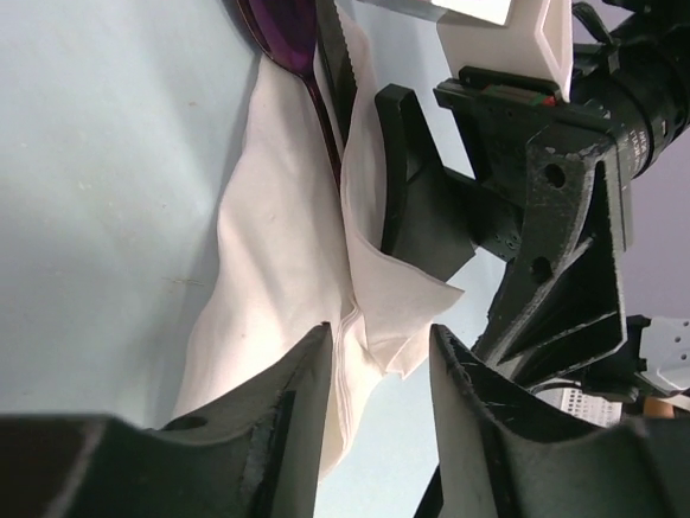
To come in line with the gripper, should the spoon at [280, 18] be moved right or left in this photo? Right
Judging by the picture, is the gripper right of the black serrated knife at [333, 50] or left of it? Right
